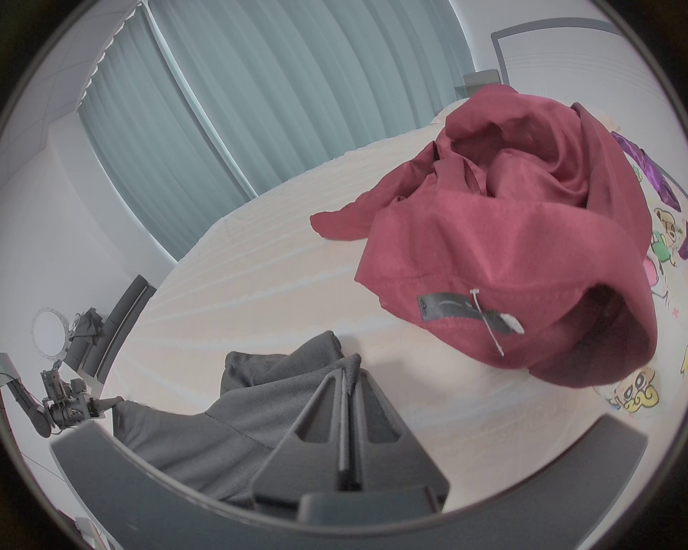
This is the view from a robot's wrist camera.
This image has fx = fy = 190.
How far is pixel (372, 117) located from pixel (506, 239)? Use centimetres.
The direct distance between pixel (372, 117) and pixel (506, 239) works out to 137.2 centimetres.
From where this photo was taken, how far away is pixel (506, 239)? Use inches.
The range from the camera to pixel (506, 239) is 2.0 inches.
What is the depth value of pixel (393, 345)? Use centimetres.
From the lens, pixel (393, 345) is about 13.2 centimetres away.
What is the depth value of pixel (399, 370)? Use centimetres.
Pixel (399, 370) appears at a camera distance of 11.8 centimetres.
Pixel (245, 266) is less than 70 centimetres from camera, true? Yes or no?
yes
